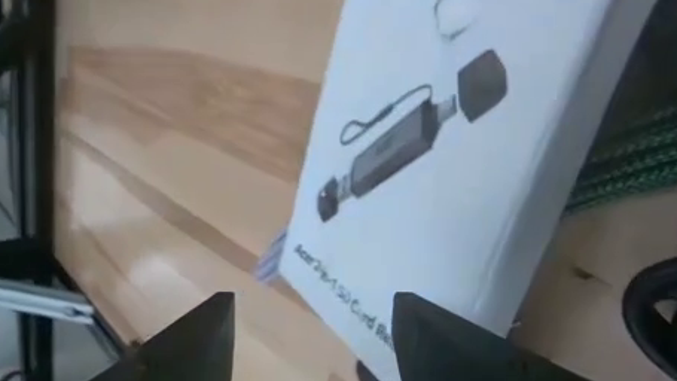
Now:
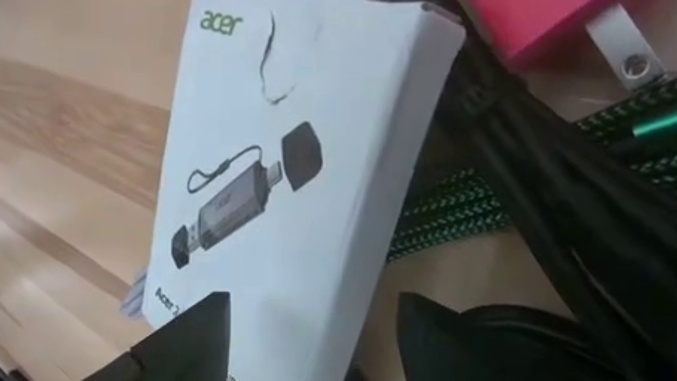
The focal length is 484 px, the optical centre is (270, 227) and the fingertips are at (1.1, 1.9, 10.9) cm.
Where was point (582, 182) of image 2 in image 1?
out of view
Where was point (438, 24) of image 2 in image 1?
out of view
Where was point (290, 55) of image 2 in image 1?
out of view
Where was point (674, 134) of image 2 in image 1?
out of view
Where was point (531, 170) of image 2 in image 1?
out of view
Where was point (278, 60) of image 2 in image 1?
out of view
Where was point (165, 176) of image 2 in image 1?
[316, 132]
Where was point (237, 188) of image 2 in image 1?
[400, 130]
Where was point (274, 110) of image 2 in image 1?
[450, 46]
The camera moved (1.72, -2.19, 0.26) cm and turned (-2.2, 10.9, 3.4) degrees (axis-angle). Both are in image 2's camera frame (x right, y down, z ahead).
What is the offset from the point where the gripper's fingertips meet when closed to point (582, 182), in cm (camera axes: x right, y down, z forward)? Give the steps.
In image 1: out of view, so can't triangulate
Estimated depth ≈ 9.5 cm
Right of the camera = (x − centre x) × depth ÷ focal length = (582 − 270) × 9.5 ÷ 484 = 6.1 cm
Down from the camera = (y − centre y) × depth ÷ focal length = (182 − 227) × 9.5 ÷ 484 = -0.9 cm
From the fingertips = (right, down, depth) − fingertips = (6.1, -0.9, 9.5) − (1.1, 1.9, 10.9) = (5.0, -2.8, -1.4) cm
Between the fingers? no
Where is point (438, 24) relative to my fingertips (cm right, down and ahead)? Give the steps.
In image 1: out of view, so can't triangulate
Estimated depth ≈ 8.9 cm
Right of the camera = (x − centre x) × depth ÷ focal length = (438 − 270) × 8.9 ÷ 484 = 3.1 cm
Down from the camera = (y − centre y) × depth ÷ focal length = (24 − 227) × 8.9 ÷ 484 = -3.7 cm
From the fingertips = (right, down, depth) − fingertips = (3.1, -3.7, 8.9) − (1.1, 1.9, 10.9) = (2.0, -5.6, -2.0) cm
Between the fingers? no
